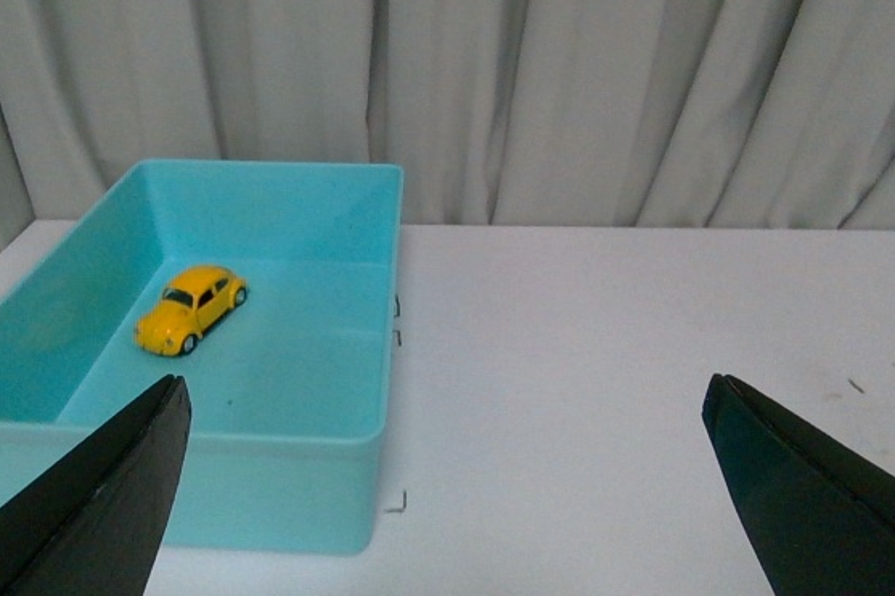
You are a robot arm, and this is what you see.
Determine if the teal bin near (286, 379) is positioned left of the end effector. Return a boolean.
True
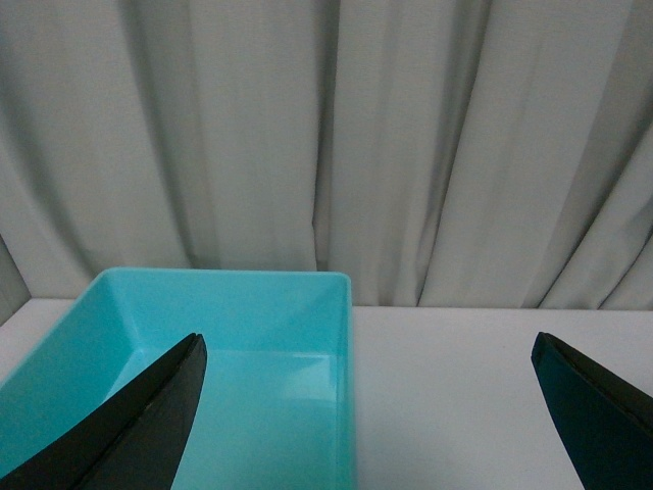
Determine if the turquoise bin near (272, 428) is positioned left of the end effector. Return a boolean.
True
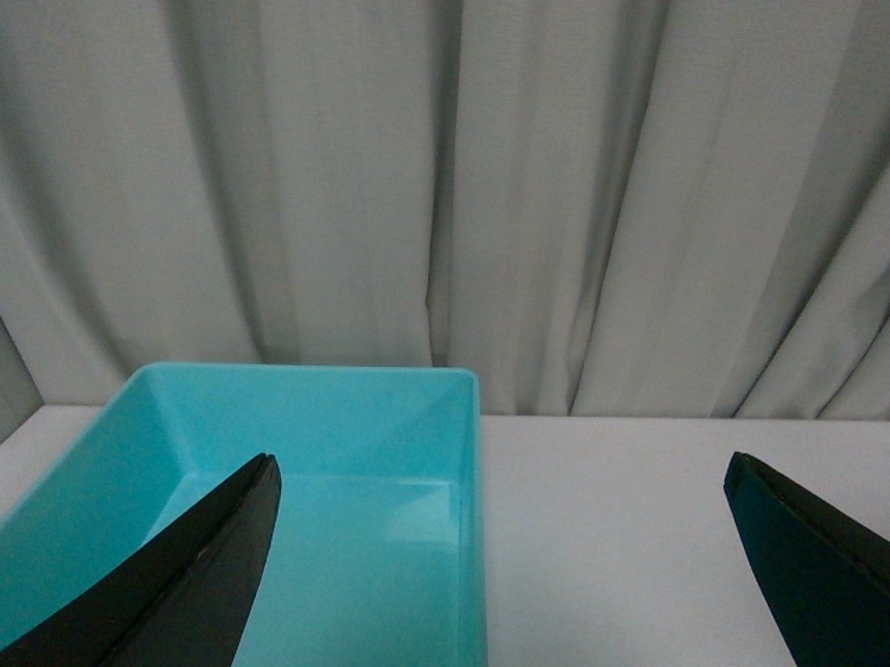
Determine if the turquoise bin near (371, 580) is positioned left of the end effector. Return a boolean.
True
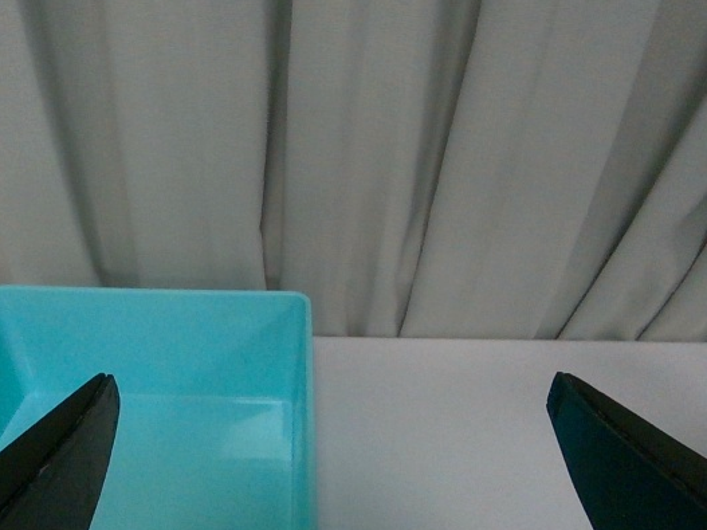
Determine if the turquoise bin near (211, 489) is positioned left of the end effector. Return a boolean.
True
